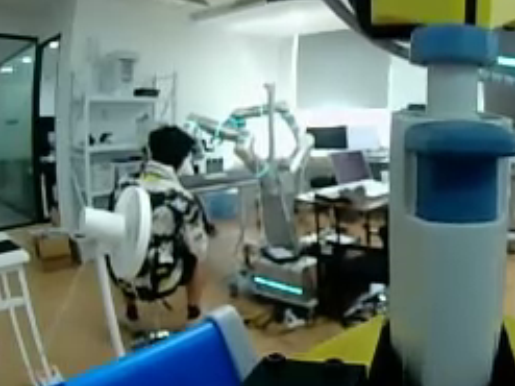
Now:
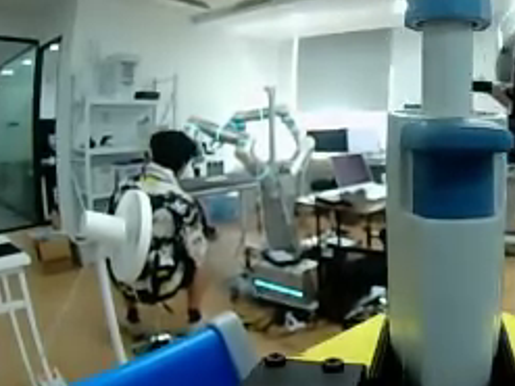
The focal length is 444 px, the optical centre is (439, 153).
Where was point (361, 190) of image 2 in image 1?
[361, 187]
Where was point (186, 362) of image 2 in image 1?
[184, 356]
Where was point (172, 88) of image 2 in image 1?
[171, 85]
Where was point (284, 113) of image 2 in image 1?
[284, 110]
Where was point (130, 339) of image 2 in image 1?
[129, 336]
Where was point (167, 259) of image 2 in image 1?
[167, 257]
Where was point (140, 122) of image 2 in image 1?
[139, 119]
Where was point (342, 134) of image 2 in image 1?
[342, 131]
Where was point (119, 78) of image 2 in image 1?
[119, 75]
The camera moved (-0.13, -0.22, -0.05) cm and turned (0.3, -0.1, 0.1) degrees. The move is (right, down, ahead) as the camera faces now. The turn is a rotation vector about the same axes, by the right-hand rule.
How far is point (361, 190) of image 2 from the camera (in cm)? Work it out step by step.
Match in image 1: (361, 187)
Lens distortion: small
Corrected for the turn = (361, 187) rotated by (-0.3, 0.1, -0.1) degrees = (362, 189)
Disparity in x = 362 - 361 = 1 px, too small to triangulate
Estimated depth ≈ 263.2 cm
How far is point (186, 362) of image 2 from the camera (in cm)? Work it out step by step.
Match in image 1: (184, 356)
Lens distortion: too large to triangulate
Estimated depth ≈ 22.4 cm
